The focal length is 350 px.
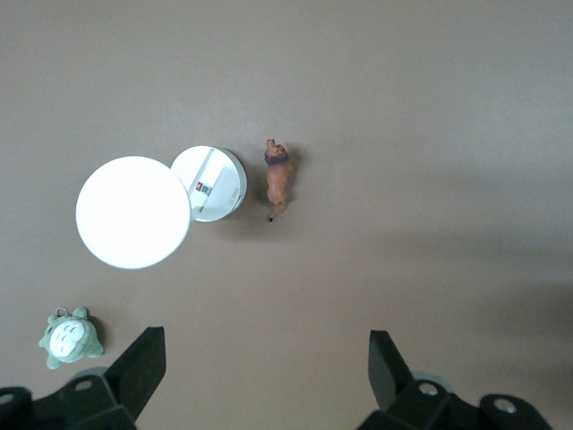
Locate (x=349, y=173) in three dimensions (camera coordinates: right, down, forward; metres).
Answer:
(0.093, -0.070, 0.534)

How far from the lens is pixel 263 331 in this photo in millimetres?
604

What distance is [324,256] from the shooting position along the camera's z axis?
1.849ft

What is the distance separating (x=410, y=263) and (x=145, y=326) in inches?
19.11

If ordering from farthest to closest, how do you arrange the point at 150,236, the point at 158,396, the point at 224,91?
the point at 158,396 > the point at 224,91 > the point at 150,236

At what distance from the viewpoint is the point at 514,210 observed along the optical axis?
506 millimetres

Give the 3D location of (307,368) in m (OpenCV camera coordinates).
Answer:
(0.032, 0.262, 0.605)

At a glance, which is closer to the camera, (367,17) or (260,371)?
(367,17)

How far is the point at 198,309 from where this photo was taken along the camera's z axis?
24.31 inches

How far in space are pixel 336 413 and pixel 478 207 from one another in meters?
0.425

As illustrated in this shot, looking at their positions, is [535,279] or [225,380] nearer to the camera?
[535,279]

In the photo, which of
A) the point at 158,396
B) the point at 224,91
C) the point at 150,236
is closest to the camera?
the point at 150,236

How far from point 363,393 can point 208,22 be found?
0.655 meters

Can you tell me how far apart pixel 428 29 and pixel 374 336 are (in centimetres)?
48.9

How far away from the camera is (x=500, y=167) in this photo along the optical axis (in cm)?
49.9

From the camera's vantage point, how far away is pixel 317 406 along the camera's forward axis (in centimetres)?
61.5

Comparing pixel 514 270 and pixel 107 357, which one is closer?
pixel 514 270

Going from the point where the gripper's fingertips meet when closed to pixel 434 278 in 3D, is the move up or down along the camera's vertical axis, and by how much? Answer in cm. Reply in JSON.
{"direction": "down", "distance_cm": 3.1}

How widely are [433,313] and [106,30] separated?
694 mm

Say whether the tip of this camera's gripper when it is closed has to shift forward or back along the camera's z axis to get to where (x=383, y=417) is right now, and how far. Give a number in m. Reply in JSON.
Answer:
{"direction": "back", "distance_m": 0.079}

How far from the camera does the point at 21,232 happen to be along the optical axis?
0.646m

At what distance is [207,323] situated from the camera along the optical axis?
620 mm

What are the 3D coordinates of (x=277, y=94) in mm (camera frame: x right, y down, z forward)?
(-17, -190, 529)

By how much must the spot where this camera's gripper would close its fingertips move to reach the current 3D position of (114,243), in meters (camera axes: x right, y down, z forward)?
(-0.170, -0.037, 0.192)

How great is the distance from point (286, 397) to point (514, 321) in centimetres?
40.1

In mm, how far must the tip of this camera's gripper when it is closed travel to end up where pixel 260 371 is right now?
504

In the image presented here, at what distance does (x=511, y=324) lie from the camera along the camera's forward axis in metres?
0.537
